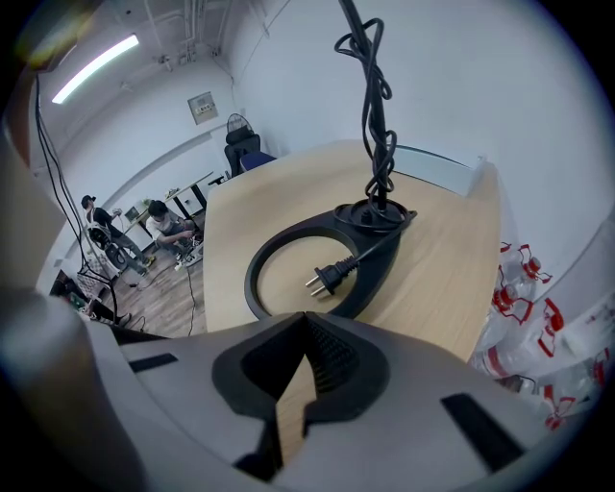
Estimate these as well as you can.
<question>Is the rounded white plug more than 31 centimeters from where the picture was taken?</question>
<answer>This photo doesn't show any rounded white plug.</answer>
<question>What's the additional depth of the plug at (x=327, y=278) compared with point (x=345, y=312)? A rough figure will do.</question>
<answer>Around 2 centimeters deeper.</answer>
